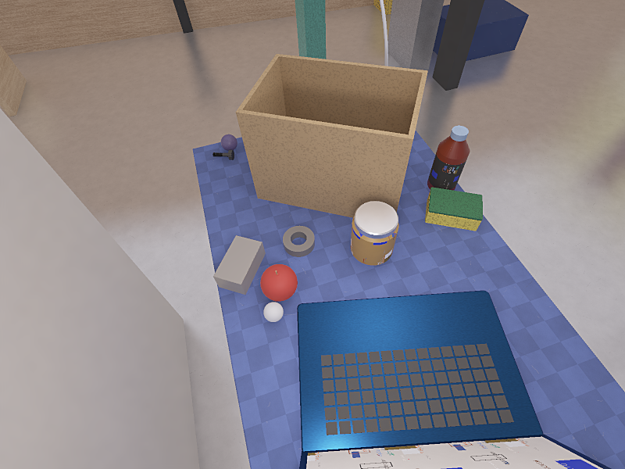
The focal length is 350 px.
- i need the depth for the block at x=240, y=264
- Roughly 63.5 cm from the viewpoint.
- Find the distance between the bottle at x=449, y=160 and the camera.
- Close to 68.9 cm.
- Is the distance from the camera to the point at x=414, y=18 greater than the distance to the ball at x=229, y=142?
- yes
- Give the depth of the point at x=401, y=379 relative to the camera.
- About 53.4 cm from the camera.
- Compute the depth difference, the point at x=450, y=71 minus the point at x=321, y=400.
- Something like 183.2 cm.
